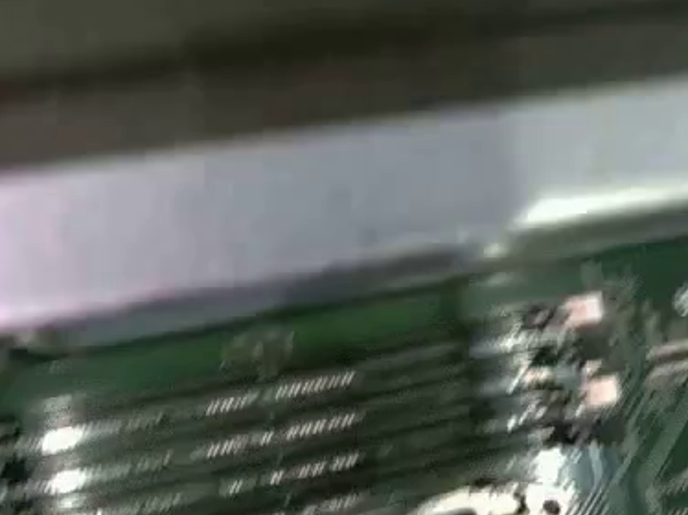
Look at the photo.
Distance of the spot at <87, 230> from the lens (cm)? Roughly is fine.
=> Depth: 3 centimetres.
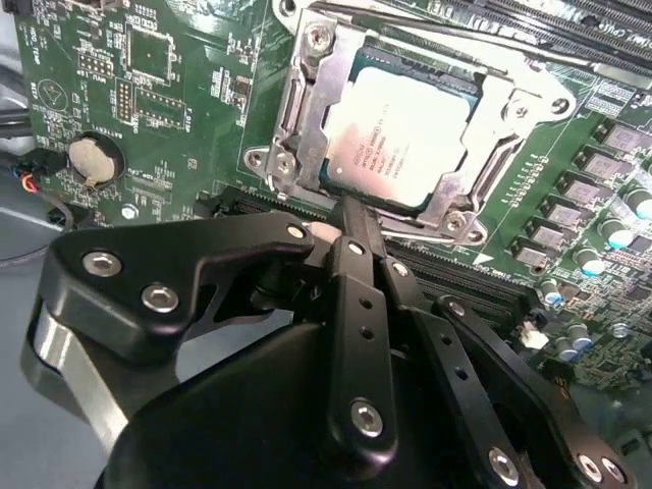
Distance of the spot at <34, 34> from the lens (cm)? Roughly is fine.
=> Depth: 15 centimetres.
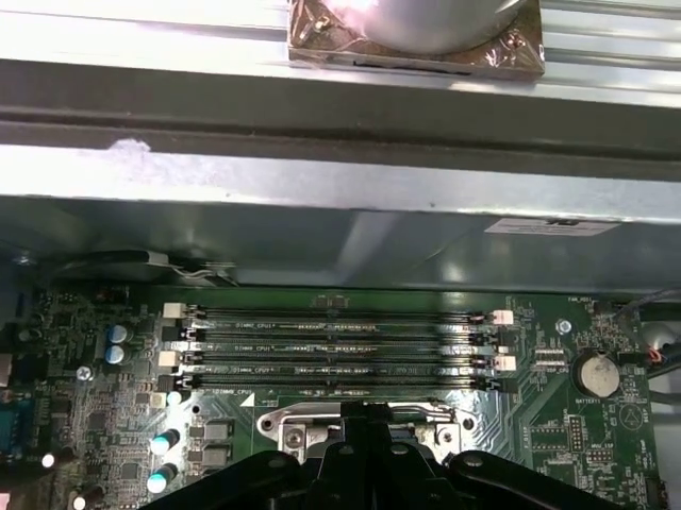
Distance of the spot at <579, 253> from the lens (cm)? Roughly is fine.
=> Depth: 14 centimetres.
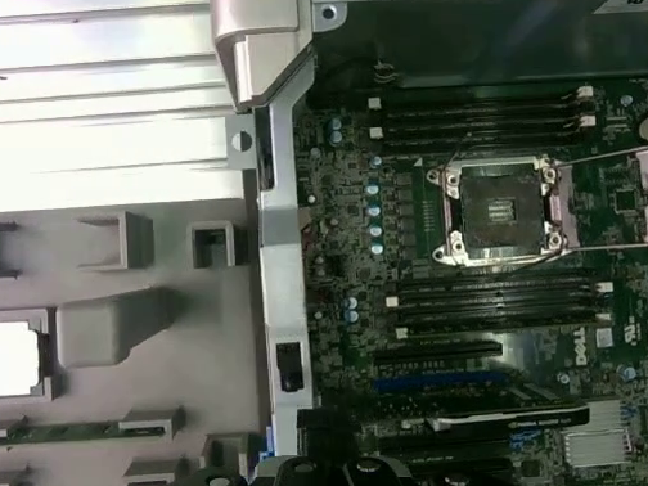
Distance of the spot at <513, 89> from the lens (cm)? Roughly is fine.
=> Depth: 37 centimetres.
